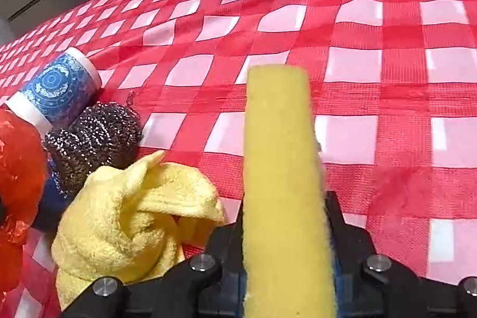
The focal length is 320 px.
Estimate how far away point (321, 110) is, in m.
0.185
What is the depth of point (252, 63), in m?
0.229
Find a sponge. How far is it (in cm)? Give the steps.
Location: (284, 202)
Edges: (242, 215), (326, 212)
Apparent size = √((326 - 242)² + (215 - 212)²) = 84 px
True size ≈ 2.3 cm
Depth = focal length · true size / apparent size = 320 · 2.3 / 84 = 8.8 cm
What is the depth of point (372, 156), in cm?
15.7
